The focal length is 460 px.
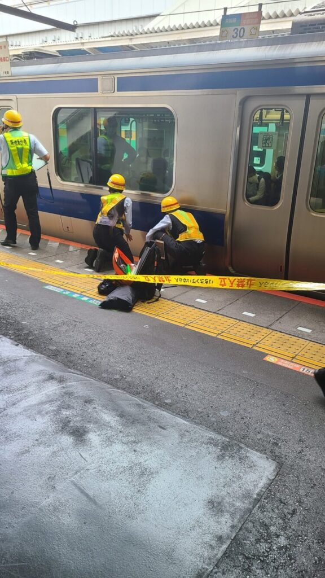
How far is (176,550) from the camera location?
6.92ft

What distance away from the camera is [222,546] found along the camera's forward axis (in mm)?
2137

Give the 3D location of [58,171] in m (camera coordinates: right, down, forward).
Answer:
(-1.68, -1.90, 7.39)

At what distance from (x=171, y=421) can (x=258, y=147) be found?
3410 mm

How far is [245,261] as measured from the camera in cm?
562

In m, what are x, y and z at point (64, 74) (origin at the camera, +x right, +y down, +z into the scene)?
(-1.45, -3.15, 6.71)

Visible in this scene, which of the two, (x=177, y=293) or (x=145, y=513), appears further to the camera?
(x=177, y=293)

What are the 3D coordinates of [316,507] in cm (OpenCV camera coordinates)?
(81, 115, 239)

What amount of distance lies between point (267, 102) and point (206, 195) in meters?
1.26

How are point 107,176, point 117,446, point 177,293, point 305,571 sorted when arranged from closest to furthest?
point 305,571 → point 117,446 → point 177,293 → point 107,176

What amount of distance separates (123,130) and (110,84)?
2.04 feet

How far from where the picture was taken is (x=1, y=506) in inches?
91.4

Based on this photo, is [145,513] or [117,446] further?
[117,446]

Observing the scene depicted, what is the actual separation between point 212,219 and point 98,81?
2.61 metres

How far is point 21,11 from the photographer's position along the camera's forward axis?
355 inches

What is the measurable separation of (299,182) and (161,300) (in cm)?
203

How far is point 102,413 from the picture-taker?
10.3 ft

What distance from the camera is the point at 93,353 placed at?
4.02 metres

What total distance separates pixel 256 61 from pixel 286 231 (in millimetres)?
1872

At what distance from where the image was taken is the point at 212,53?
532cm

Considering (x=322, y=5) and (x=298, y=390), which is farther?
(x=322, y=5)

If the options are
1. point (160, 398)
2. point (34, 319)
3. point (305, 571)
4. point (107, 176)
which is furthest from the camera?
point (107, 176)

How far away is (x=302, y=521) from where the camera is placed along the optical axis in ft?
7.56
